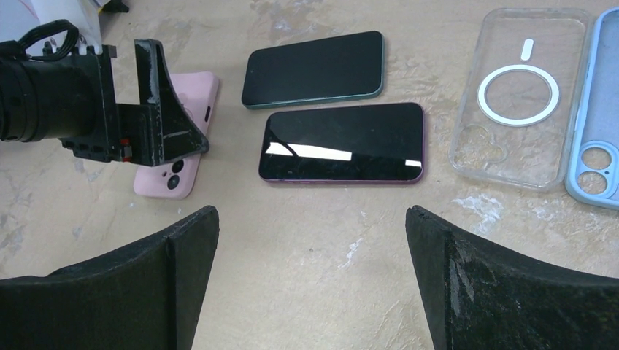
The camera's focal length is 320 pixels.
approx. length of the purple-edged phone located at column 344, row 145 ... 15 cm
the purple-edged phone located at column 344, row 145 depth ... 28 cm
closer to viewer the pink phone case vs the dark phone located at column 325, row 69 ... the dark phone
